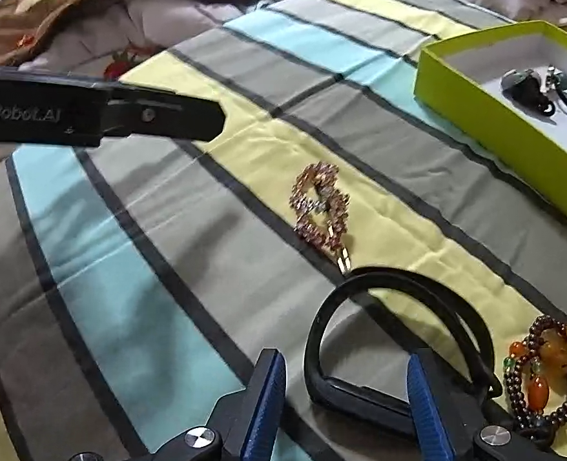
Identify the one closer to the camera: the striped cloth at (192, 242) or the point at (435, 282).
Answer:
point at (435, 282)
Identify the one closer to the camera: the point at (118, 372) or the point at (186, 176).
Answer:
point at (118, 372)
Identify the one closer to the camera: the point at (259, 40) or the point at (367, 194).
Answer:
point at (367, 194)
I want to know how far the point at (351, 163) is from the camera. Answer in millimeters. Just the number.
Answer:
195
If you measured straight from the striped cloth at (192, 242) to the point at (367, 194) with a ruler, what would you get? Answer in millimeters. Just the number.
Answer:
83
